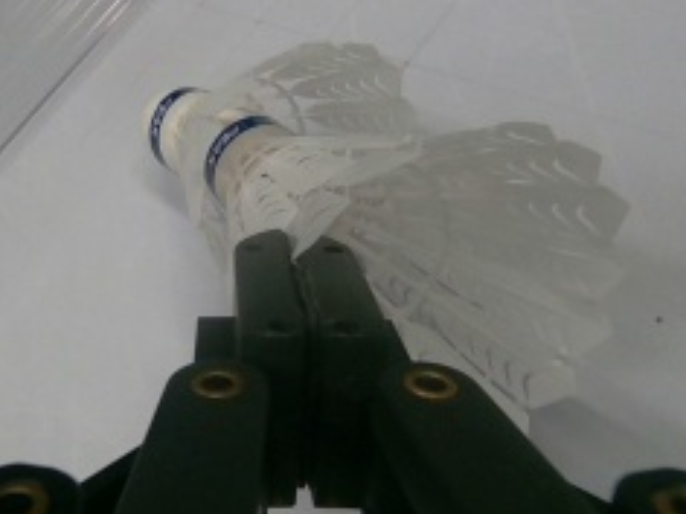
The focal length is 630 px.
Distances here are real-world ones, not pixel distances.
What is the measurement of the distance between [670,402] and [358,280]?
7.7cm

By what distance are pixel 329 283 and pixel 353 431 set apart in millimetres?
23

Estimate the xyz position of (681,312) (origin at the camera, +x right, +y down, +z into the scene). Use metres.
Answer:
(0.069, 0.012, 0.143)

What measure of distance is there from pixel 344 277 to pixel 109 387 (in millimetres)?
98

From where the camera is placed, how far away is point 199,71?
216mm

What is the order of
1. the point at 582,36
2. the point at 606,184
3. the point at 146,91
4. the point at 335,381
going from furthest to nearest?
the point at 146,91 > the point at 582,36 > the point at 606,184 > the point at 335,381

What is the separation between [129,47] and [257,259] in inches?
6.70

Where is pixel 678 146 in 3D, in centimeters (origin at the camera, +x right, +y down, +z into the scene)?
(7.7, -2.6, 16.2)

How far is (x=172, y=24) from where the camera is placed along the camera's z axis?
23.2cm

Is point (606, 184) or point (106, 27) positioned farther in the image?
point (106, 27)

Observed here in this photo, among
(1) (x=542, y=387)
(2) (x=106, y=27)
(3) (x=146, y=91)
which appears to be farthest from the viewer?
(2) (x=106, y=27)

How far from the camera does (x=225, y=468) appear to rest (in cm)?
5.9

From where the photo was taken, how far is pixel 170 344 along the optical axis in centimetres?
16.6

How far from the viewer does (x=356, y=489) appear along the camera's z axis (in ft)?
0.268

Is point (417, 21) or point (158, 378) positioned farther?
point (417, 21)

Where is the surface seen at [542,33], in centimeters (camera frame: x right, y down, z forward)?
(5.4, -6.2, 18.8)

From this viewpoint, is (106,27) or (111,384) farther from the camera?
(106,27)

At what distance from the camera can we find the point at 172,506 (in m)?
0.053

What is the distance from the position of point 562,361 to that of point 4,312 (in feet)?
0.521

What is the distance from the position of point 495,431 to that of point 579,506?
0.46 inches

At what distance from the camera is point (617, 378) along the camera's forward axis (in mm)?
139

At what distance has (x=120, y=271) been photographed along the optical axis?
0.182m

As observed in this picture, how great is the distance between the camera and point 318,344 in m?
0.081
